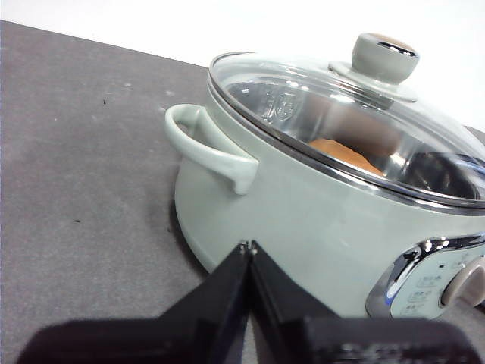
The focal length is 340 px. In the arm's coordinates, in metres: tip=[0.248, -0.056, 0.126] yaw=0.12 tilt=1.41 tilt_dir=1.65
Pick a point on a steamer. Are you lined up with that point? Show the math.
Steamer: at (303, 220)
Where the gripper would land if it went straight down: below the image
Offset right in the image ≈ 0.039 m
Offset up in the image ≈ 0.062 m
Image right, in the arm's axes = (cos(yaw), sin(yaw)) = (cos(0.12), sin(0.12)) = (0.993, 0.120)
Image up, in the arm's axes = (-sin(yaw), cos(yaw)) = (-0.120, 0.993)
Move = offset right × image right + offset up × image up = 0.039 × (0.993, 0.120) + 0.062 × (-0.120, 0.993) = (0.031, 0.066) m
Goal = tip + move = (0.248, -0.056) + (0.031, 0.066) = (0.279, 0.010) m
Length of the move = √(0.031² + 0.066²) = 0.073 m
Lined up (within 0.02 m)? 0.073 ≥ 0.02, so no
